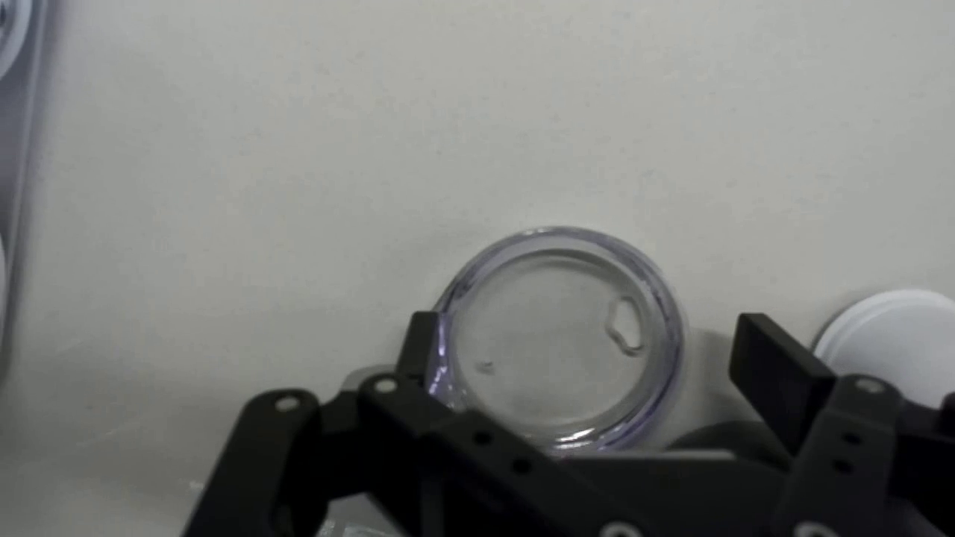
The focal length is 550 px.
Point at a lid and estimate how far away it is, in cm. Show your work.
Pixel: (562, 345)
Endpoints: (450, 285), (672, 385)
Apparent size = sqrt((672 - 450)^2 + (385 - 285)^2) = 243 px
Real size ≈ 7.9 cm
Distance from the camera = focal length * real size / apparent size = 550 * 7.9 / 243 = 17.9 cm
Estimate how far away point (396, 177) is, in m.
0.164
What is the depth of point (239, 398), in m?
0.184
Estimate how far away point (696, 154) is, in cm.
16.1
